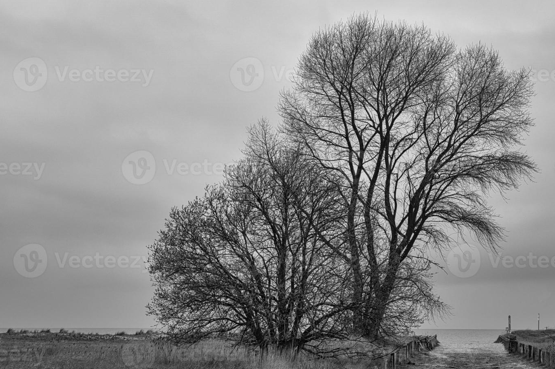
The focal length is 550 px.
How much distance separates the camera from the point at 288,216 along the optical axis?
2120 centimetres

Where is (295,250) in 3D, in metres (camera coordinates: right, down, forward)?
(0.68, 2.45, 20.61)

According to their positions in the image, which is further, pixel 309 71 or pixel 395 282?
pixel 309 71

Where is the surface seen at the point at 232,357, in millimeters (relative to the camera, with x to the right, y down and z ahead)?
(-1676, 6498, 20809)

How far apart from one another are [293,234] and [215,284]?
3486 millimetres

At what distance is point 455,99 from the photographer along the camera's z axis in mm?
30624

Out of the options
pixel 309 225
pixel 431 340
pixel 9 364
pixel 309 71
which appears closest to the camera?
pixel 9 364

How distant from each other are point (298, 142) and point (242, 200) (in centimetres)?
956

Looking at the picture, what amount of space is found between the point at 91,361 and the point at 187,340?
334 centimetres

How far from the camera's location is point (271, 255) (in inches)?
809

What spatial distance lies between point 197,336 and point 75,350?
6.49 m

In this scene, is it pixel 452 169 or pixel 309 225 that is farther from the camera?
pixel 452 169

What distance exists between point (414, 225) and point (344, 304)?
11.1 meters

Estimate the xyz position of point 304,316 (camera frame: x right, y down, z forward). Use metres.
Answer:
(0.99, 4.83, 20.24)

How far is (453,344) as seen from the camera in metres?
56.5

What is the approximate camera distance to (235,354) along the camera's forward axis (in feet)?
69.1

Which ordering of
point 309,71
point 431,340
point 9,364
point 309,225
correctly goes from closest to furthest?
point 9,364, point 309,225, point 309,71, point 431,340

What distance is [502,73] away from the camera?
100 feet

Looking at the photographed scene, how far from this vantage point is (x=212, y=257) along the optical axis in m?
20.0

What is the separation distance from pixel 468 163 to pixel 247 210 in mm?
15085

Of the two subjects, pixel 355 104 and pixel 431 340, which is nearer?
pixel 355 104

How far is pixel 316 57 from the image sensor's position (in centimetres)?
2933

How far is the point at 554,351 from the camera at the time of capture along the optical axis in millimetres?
24235
